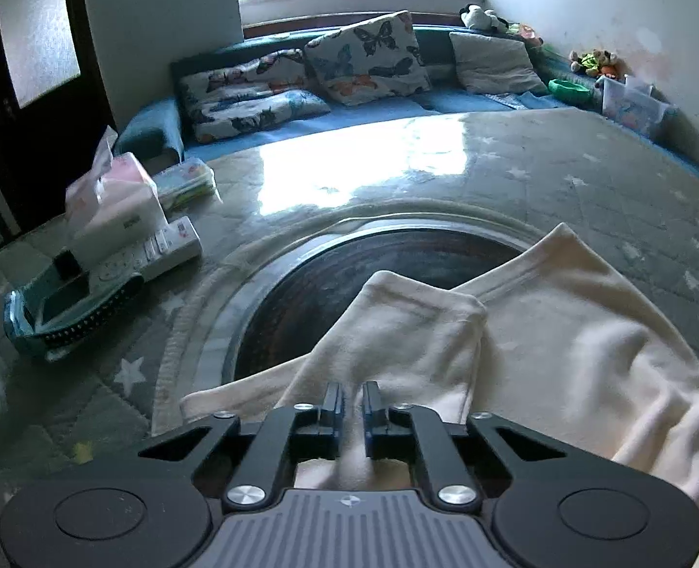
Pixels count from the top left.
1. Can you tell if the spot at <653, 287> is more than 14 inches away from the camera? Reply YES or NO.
NO
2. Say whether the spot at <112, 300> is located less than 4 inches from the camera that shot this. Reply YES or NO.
NO
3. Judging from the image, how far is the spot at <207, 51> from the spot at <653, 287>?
78.4 inches
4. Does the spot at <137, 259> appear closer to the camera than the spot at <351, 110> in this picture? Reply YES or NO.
YES
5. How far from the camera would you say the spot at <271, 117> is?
Approximately 54.8 inches.
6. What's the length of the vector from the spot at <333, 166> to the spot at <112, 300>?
Around 9.6 inches, point to point.
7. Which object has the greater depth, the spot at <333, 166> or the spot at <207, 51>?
Probably the spot at <207, 51>.
